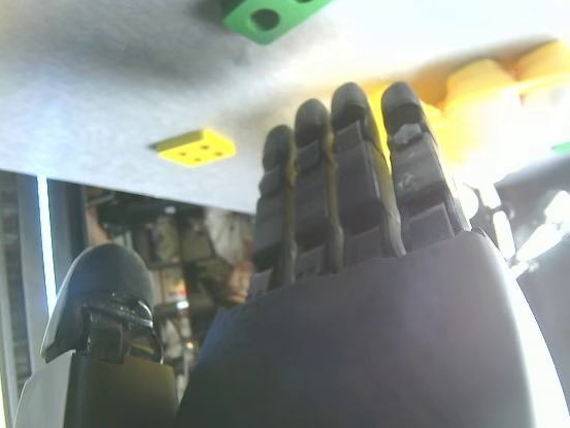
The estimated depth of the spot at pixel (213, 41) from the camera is 6 in.
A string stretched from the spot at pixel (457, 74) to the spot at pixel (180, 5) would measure 6 in.
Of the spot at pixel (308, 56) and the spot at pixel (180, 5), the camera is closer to the spot at pixel (180, 5).
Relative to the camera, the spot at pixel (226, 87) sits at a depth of 7 in.
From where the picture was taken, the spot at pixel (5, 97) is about 6 in away.
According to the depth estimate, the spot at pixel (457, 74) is 8 in from the camera.
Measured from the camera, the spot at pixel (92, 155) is 9 in away.
